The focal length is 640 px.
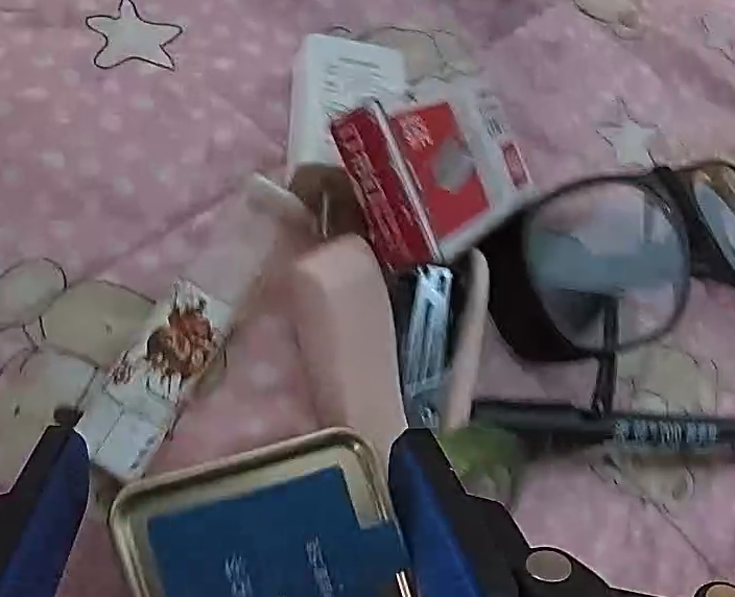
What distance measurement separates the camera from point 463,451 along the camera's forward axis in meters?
0.148

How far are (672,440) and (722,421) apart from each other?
35mm

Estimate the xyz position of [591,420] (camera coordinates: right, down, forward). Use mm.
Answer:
(66, 35, 175)

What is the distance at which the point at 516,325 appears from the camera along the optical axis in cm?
17.7

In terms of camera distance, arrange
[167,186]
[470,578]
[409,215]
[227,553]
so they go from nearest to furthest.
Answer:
[470,578] → [227,553] → [409,215] → [167,186]

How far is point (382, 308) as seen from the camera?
5.70 inches

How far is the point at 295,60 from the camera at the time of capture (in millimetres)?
181

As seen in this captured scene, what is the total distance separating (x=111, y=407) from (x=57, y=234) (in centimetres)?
4.7

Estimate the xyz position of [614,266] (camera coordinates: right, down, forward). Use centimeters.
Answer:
(7.5, -0.9, 18.3)

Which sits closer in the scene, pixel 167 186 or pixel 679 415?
pixel 167 186

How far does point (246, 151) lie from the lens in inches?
6.62

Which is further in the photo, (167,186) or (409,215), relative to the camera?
(167,186)

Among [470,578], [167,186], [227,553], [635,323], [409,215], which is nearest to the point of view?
[470,578]

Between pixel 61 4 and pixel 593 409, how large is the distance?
0.196 meters

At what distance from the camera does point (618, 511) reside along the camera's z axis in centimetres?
18.3

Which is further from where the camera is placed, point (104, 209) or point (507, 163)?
point (507, 163)

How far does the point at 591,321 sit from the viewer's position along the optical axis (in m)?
0.176

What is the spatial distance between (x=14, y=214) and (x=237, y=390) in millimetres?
72

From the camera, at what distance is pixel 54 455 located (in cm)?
9.6

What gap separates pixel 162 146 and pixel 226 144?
0.017 metres

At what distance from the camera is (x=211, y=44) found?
17.3 cm

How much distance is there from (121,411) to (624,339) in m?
0.138

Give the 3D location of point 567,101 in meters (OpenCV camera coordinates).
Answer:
(0.074, -0.069, 0.216)
